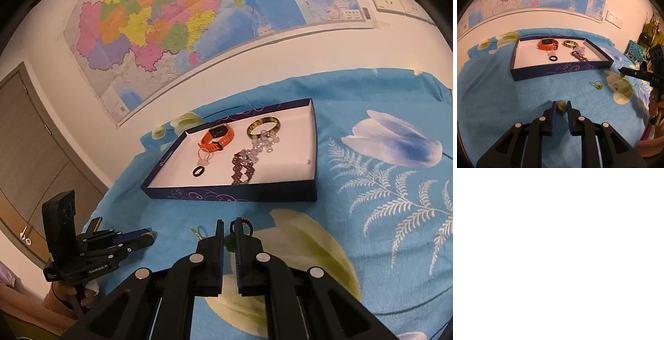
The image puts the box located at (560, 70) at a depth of 17.2 cm.
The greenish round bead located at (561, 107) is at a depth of 12.0 cm.
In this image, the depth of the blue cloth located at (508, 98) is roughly 12.0 cm.
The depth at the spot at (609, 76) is 20.9 cm.
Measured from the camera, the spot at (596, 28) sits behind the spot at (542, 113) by 28.1 cm.
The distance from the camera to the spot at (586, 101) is 14.4 cm.
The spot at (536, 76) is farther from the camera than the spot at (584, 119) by 8.4 cm.
